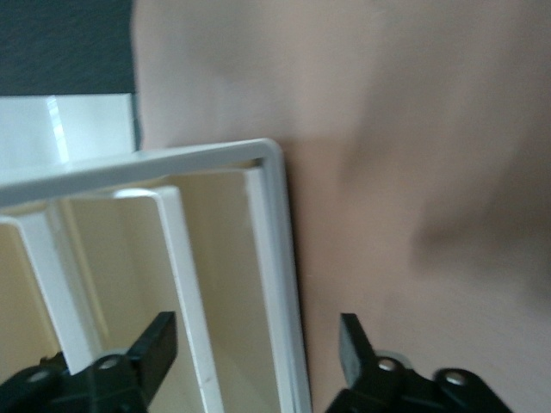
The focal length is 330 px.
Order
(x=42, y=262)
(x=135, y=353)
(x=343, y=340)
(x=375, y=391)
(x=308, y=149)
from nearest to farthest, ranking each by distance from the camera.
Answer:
(x=375, y=391) < (x=135, y=353) < (x=343, y=340) < (x=42, y=262) < (x=308, y=149)

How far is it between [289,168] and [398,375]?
171mm

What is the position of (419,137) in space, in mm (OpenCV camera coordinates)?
(66, -34, 155)

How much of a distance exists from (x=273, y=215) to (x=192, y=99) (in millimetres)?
207

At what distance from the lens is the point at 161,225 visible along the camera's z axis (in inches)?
8.49

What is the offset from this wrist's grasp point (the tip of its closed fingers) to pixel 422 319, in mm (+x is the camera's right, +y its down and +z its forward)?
(87, -4, 12)

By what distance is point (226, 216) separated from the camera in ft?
0.86

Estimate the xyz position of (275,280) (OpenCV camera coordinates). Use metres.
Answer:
(-0.002, 0.055, 0.263)

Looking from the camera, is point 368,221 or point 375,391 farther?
point 368,221

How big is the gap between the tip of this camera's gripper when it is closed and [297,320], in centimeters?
12.3

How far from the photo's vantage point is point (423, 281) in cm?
17.1

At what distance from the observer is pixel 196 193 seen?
0.812 ft

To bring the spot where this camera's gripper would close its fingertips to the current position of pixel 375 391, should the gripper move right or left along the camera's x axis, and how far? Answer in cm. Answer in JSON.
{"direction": "right", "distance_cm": 3.8}

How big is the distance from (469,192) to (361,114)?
0.230 feet

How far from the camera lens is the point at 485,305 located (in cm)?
14.5

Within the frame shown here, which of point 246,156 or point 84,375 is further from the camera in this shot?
point 246,156

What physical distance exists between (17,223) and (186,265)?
0.09m

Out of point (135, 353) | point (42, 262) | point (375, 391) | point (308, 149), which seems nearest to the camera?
point (375, 391)

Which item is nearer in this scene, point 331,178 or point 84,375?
point 84,375

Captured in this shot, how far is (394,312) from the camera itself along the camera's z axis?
19.2cm

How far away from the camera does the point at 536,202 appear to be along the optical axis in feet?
0.40

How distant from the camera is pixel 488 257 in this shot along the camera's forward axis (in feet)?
0.46

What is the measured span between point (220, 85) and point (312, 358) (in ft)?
0.86

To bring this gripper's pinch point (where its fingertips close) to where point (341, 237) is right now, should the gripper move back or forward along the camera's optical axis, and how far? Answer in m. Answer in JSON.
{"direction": "forward", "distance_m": 0.054}

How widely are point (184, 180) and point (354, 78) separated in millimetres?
129

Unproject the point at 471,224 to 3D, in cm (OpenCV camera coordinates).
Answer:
(8.3, 0.6, 14.3)

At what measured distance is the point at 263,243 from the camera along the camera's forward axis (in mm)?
259
